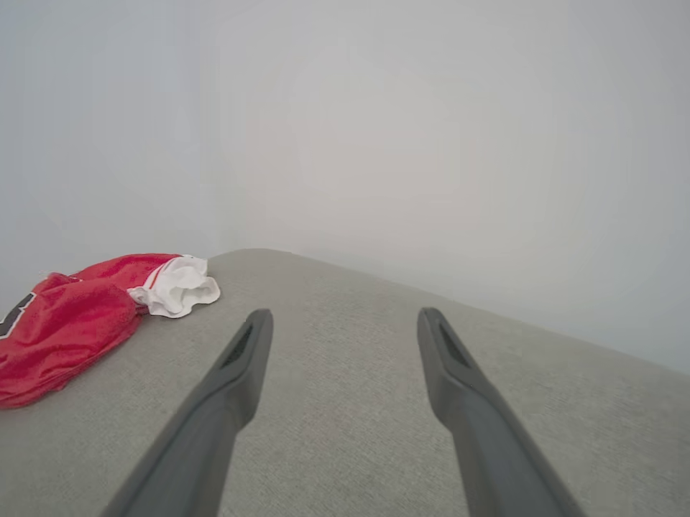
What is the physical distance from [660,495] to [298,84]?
680 mm

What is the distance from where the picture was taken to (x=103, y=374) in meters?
0.364

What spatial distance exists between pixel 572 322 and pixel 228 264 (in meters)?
0.518

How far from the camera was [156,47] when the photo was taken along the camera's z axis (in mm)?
776

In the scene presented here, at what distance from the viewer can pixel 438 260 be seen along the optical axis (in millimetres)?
595

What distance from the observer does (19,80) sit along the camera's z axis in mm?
627

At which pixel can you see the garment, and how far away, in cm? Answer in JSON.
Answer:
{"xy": [65, 324], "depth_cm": 38.4}

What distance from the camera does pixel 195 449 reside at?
0.067 metres

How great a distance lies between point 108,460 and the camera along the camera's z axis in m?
0.279

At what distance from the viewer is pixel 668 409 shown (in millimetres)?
296

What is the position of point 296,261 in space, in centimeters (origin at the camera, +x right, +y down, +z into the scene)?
(-7.7, 0.4, 56.7)

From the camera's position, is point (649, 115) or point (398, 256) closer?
point (649, 115)

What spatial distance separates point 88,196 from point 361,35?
0.664m

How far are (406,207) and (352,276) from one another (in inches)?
6.52

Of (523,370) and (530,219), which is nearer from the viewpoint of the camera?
(523,370)

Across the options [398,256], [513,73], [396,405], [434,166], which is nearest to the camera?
[396,405]

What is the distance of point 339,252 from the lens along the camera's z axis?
28.18 inches

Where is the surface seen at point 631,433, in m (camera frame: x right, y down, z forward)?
(0.220, 0.134, 0.272)
